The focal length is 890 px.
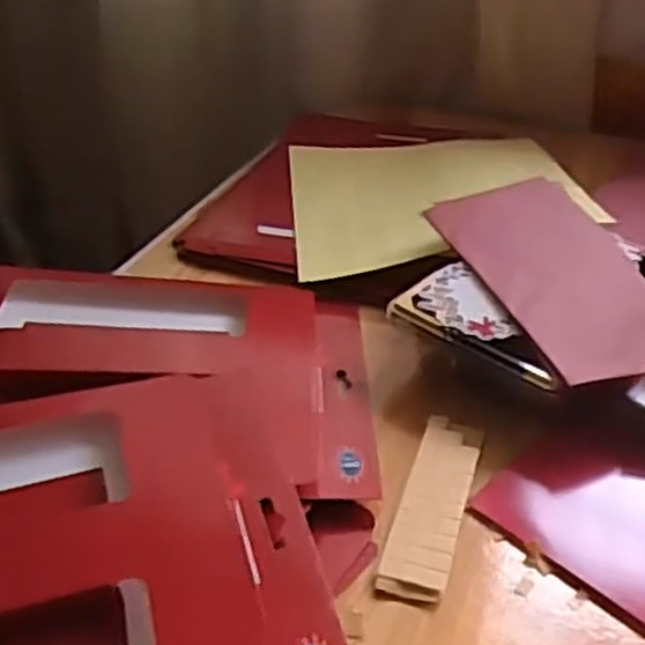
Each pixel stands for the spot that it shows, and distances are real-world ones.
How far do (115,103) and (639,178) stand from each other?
547 millimetres

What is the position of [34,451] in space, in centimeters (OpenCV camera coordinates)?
(-13.5, 6.0, 42.3)

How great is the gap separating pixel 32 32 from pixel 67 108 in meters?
0.096

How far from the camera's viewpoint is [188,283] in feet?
1.964

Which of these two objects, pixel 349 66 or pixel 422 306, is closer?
pixel 422 306

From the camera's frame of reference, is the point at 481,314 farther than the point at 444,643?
Yes

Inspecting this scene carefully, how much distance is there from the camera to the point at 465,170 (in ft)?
2.217

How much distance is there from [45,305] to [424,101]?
1.560 ft

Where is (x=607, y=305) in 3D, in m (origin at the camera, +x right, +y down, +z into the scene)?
(0.161, -0.010, 0.500)

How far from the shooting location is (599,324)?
0.486 metres

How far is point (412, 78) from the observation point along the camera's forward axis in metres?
0.864

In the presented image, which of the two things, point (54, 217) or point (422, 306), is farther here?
point (54, 217)

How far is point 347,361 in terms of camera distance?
0.538 metres

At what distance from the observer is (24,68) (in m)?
1.051

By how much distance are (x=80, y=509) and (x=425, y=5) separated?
23.97 inches

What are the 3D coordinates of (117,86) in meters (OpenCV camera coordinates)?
(-0.218, -0.251, 0.936)

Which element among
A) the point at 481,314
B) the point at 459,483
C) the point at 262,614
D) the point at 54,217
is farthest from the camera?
the point at 54,217

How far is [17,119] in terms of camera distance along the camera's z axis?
1067 mm

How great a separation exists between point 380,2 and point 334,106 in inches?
4.32

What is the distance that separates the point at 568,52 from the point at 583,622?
0.532m

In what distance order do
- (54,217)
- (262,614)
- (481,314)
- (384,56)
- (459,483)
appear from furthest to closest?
(54,217), (384,56), (481,314), (459,483), (262,614)

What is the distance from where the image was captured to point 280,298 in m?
0.584

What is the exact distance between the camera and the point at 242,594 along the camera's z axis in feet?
1.168
